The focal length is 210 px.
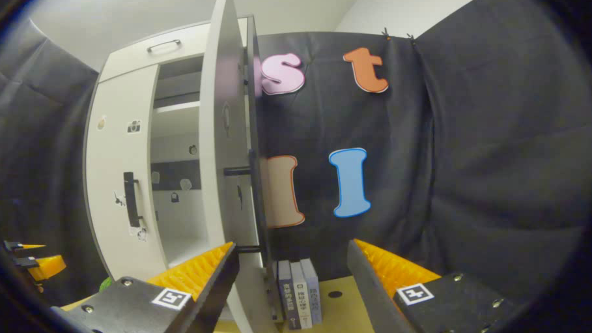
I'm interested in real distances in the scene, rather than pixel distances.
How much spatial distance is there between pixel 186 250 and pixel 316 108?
0.732 meters

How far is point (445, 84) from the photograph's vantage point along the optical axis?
2.150 feet

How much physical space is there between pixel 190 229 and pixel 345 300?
630 mm

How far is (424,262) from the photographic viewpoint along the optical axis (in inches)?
29.41

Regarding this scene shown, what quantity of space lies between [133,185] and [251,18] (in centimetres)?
57.9

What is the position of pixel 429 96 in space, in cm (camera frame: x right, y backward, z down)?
(60.6, -75.0, -34.7)

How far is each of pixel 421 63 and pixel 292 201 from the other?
3.122 ft

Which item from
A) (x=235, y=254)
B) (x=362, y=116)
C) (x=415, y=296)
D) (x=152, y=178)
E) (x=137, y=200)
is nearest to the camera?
(x=415, y=296)

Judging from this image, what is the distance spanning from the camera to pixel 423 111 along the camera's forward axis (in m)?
0.746

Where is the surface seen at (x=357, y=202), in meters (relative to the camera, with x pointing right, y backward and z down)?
(0.237, -0.770, 0.158)

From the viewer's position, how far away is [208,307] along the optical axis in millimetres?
76

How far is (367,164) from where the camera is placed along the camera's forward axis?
2.546 ft

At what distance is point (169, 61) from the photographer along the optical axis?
39.9 centimetres

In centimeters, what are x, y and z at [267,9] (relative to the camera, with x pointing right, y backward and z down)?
(-29.1, -162.7, -191.9)

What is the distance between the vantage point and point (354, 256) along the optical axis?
13.7 cm

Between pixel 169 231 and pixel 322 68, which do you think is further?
pixel 322 68

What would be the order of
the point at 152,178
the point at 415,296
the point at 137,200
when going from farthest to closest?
the point at 152,178
the point at 137,200
the point at 415,296

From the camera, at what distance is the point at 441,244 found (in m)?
0.680

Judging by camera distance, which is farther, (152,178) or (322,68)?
(322,68)

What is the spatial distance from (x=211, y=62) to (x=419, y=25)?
130.3 centimetres

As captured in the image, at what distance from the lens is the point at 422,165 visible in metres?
0.749

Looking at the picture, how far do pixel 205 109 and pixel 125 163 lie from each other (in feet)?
1.195

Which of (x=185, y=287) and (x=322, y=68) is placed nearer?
(x=185, y=287)
